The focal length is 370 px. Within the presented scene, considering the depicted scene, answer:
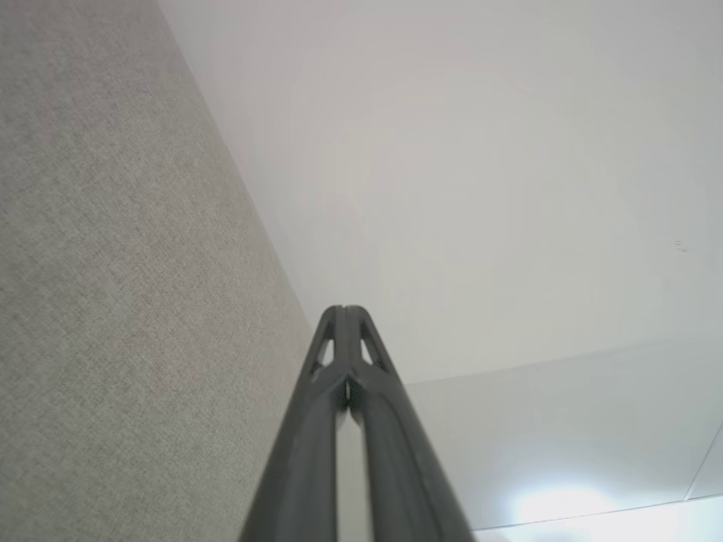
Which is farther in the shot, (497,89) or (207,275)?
(497,89)

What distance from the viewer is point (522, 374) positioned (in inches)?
33.43

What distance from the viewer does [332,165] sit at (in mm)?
583

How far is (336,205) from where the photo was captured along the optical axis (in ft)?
2.053

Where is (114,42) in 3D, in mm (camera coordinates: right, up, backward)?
(-174, 161, -242)

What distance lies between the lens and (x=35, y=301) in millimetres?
151

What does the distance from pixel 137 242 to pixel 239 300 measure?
0.379 feet

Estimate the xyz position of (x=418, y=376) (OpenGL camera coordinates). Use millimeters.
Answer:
(133, -250, -888)

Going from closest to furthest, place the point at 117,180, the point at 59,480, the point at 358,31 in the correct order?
1. the point at 59,480
2. the point at 117,180
3. the point at 358,31

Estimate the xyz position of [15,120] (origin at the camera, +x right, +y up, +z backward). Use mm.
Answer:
(-162, 70, -158)

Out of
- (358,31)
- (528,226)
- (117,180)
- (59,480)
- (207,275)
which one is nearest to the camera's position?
(59,480)

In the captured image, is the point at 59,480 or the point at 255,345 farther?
the point at 255,345

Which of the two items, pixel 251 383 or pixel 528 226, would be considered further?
pixel 528 226

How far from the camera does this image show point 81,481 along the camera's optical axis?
157 millimetres

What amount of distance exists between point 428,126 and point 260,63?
25.4 cm

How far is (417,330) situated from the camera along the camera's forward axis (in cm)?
79.4

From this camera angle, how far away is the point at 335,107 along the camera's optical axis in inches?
20.92

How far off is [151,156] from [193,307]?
111 millimetres

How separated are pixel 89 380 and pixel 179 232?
12.1 cm

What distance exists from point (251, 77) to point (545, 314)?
66.5 centimetres

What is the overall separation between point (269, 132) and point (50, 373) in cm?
47.3

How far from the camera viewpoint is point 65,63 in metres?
0.194

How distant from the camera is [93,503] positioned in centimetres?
16.1
